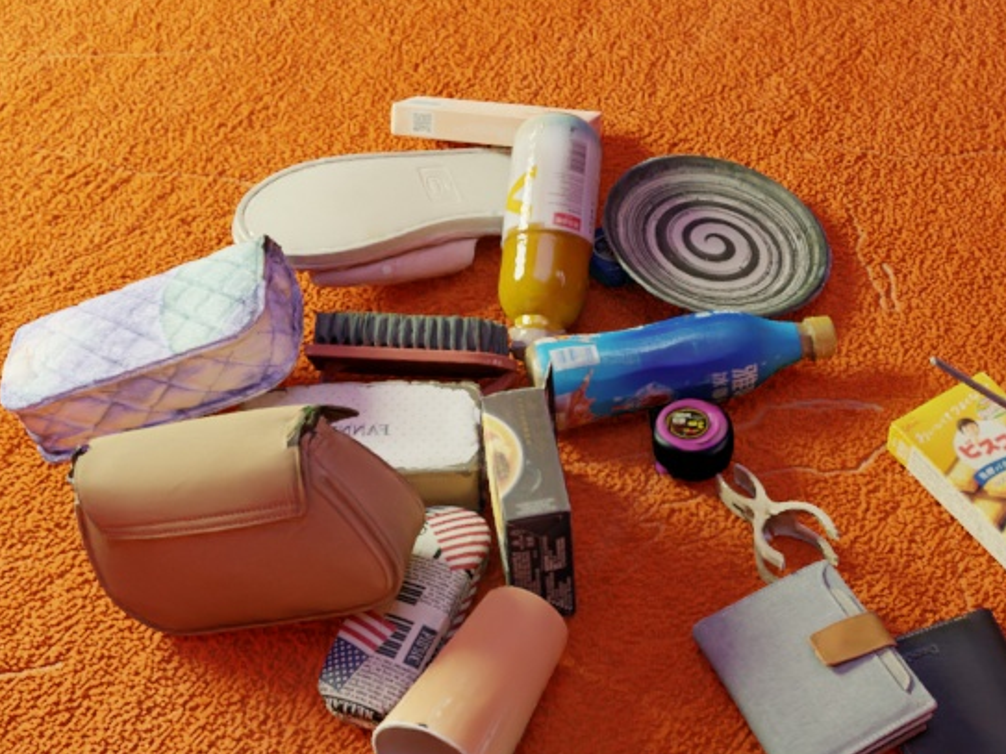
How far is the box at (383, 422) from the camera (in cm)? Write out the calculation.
Opposite edges: (246, 405), (480, 405)
Real size ≈ 15.8 cm
Size in the image = 480 - 246 = 234 px
Focal length ≈ 1700 px
Depth = focal length · real size / size in the image = 1700 · 15.8 / 234 = 114.8 cm
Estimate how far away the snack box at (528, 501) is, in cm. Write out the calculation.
Opposite edges: (530, 386), (568, 616)
Real size ≈ 15.0 cm
Size in the image = √((568 - 530)² + (616 - 386)²) = 233 px
Depth = focal length · real size / size in the image = 1700 · 15.0 / 233 = 109.4 cm
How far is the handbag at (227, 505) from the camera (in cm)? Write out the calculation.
Opposite edges: (82, 541), (421, 500)
Real size ≈ 20.9 cm
Size in the image = √((421 - 82)² + (541 - 500)²) = 341 px
Depth = focal length · real size / size in the image = 1700 · 20.9 / 341 = 104.2 cm
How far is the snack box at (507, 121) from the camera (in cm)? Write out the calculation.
Opposite edges: (390, 112), (596, 129)
Real size ≈ 16.5 cm
Size in the image = √((596 - 390)² + (129 - 112)²) = 207 px
Depth = focal length · real size / size in the image = 1700 · 16.5 / 207 = 135.5 cm
